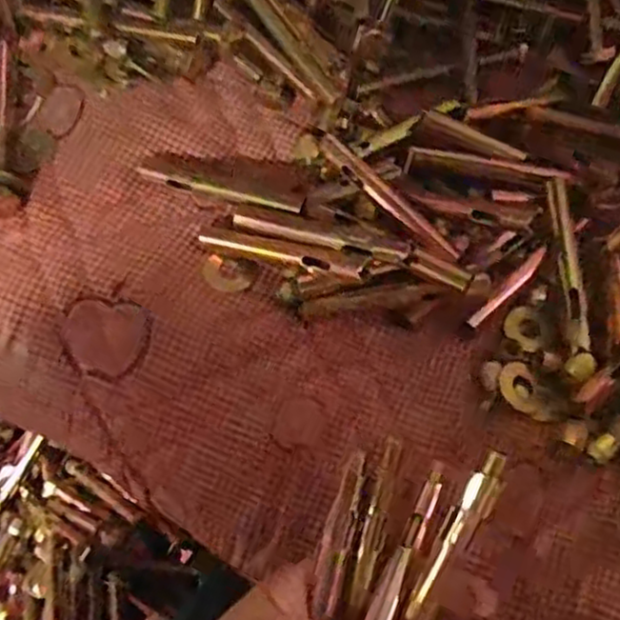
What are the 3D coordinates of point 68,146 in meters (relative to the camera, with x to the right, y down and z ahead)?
(-0.120, -0.081, 0.358)

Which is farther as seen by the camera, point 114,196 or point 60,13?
point 60,13

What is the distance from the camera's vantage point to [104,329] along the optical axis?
31.3 cm

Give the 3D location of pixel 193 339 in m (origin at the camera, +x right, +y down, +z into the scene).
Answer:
(-0.051, 0.013, 0.314)

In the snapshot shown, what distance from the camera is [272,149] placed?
0.372 m

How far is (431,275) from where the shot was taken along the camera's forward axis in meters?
0.317

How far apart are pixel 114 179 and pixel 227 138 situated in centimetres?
6.1

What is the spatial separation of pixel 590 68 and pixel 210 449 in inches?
10.91

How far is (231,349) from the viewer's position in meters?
0.316

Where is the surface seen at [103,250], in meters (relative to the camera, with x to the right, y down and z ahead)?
(-0.096, -0.027, 0.332)

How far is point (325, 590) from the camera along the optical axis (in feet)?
0.845

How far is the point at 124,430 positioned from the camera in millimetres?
309

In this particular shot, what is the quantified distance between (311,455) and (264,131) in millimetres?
172

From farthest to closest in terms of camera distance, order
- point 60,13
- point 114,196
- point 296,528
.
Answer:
point 60,13, point 114,196, point 296,528

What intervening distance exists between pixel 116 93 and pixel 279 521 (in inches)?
9.19

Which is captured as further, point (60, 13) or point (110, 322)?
point (60, 13)

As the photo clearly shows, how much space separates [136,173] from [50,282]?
6.9cm

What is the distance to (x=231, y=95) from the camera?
0.380m

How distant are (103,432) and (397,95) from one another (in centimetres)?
22.5

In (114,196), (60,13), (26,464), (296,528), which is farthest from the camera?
(26,464)

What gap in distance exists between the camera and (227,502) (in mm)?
311

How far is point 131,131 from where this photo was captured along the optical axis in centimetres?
36.3
